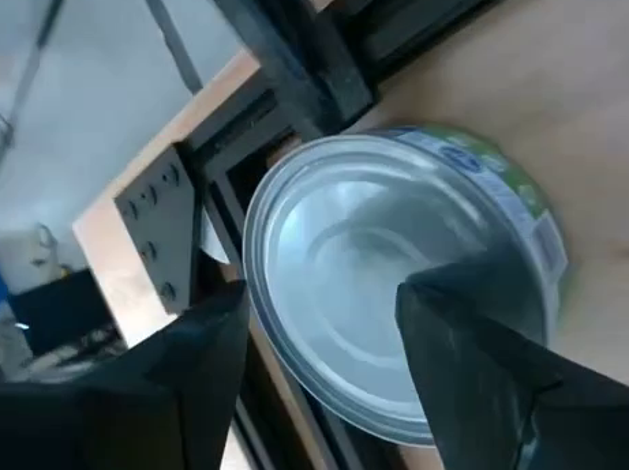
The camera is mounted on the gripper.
Measured from the camera, the grey-lidded tin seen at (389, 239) is 10.9 centimetres away.
Relative to the jaws, the side-to-side position of the grey-lidded tin is 1.6 centimetres to the right.
Pointing the TCP at the grey-lidded tin means moving it in the image up.
